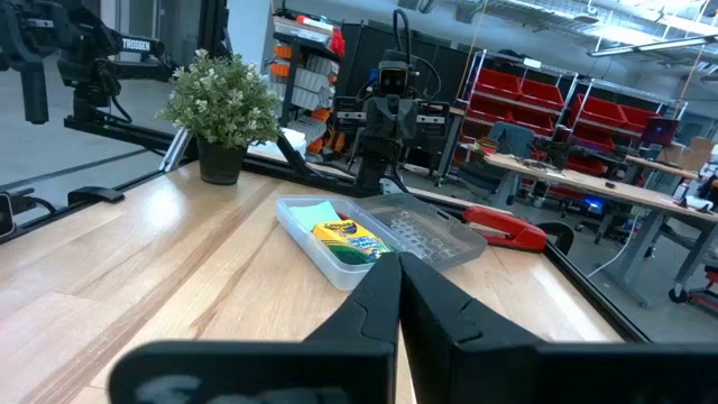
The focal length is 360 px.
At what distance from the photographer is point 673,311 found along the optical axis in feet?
8.666

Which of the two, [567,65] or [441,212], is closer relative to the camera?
[441,212]

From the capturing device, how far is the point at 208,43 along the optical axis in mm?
666

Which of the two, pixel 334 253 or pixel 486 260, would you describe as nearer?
pixel 334 253

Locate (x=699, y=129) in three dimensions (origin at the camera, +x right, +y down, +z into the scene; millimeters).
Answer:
(3969, -870, 4200)

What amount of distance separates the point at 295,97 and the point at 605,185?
7.622 feet

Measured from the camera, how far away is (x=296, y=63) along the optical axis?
2633 millimetres

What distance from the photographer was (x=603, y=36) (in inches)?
175.17

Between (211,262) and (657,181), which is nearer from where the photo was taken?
(211,262)

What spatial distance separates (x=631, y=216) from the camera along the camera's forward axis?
3729 millimetres

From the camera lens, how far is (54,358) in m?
0.257

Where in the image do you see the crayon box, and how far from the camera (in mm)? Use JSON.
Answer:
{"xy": [349, 238], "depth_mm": 467}

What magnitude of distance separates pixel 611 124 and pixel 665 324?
8.726 ft

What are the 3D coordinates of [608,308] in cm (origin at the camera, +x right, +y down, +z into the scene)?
(35.4, 14.8, 51.2)

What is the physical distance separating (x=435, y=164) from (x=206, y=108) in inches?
161.74

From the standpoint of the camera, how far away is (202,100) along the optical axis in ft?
1.780

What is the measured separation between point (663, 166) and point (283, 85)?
3359 millimetres

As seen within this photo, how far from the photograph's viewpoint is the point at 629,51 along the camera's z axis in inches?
176.55
